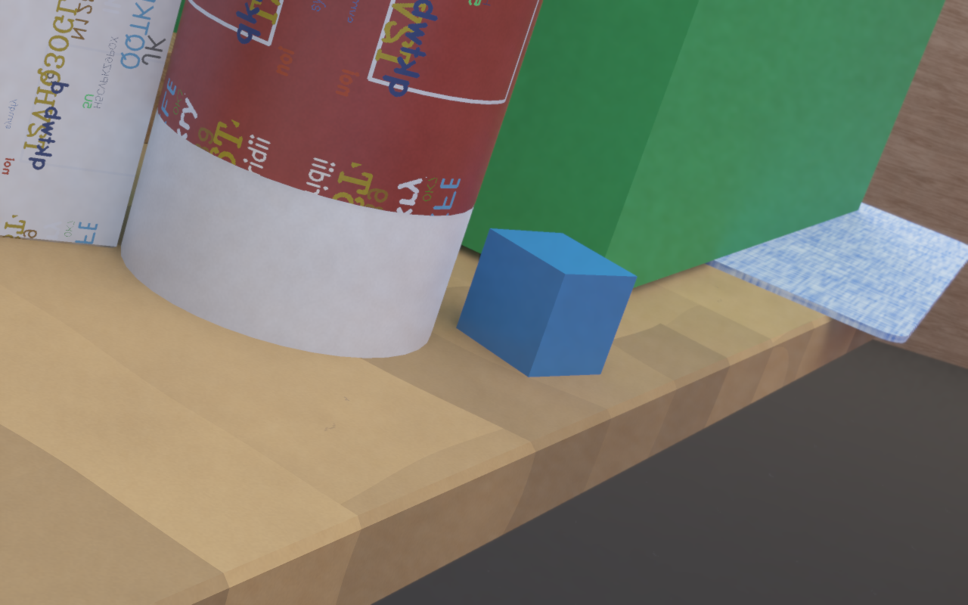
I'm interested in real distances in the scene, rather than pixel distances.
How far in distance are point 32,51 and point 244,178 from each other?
6.1 centimetres

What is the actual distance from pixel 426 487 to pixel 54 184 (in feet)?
0.44

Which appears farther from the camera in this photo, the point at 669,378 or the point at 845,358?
the point at 845,358

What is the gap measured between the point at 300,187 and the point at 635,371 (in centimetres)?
13.3

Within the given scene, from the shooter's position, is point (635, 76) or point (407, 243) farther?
point (635, 76)

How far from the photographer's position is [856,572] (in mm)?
2652

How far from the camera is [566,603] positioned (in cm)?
219.2

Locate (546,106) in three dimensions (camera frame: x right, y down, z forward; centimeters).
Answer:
(2.0, -6.4, 48.7)

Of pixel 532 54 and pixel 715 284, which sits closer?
pixel 532 54

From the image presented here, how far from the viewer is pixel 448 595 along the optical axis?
6.890ft

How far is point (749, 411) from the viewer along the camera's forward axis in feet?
10.88

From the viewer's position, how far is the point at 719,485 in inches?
111.74

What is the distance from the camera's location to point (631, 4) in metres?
0.47

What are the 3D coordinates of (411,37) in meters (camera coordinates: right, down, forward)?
(-0.017, -0.062, 0.354)

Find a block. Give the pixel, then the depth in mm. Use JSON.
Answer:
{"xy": [545, 303], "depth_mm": 409}

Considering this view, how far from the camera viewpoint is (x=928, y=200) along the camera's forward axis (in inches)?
165.09

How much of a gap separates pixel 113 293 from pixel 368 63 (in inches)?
3.39

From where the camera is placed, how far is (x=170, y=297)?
14.91 inches
